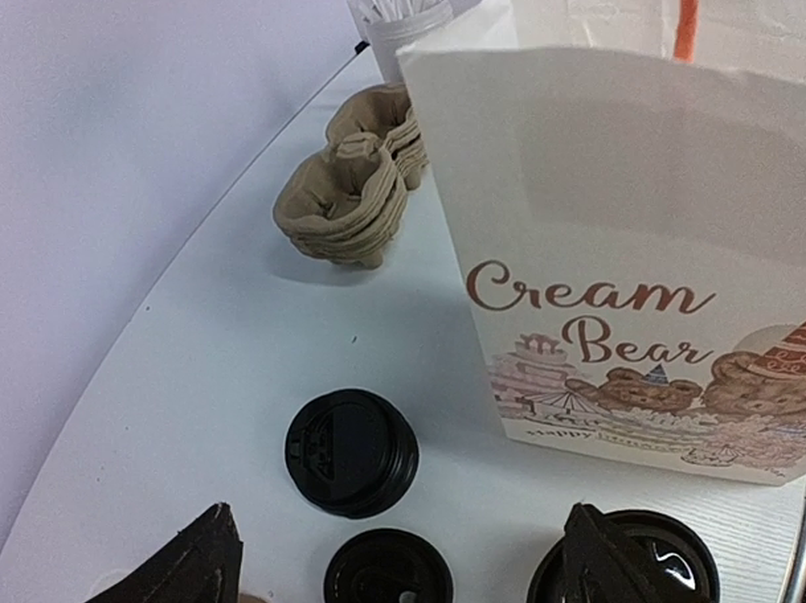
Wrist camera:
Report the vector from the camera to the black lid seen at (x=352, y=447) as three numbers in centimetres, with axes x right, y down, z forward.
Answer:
[-3.5, 9.7, 29.0]
